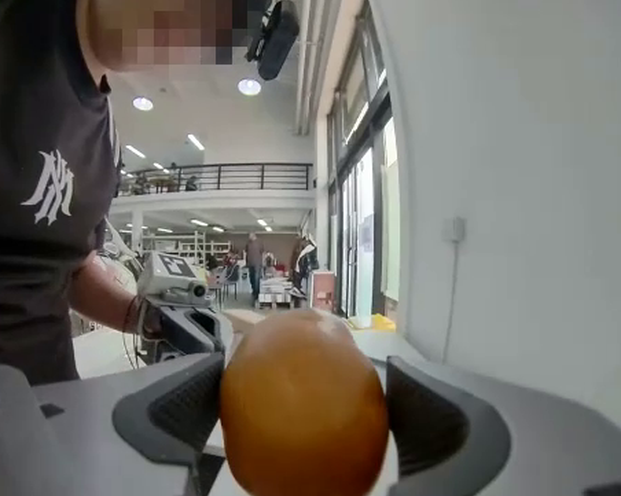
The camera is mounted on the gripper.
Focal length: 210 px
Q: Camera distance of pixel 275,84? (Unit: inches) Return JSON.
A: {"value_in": 208.0}
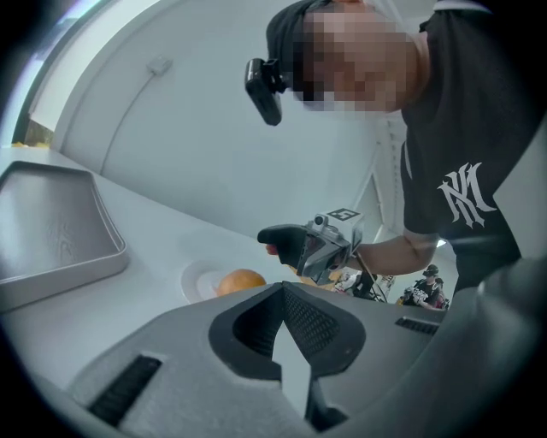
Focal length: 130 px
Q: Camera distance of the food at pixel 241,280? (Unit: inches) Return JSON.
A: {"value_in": 7.7}
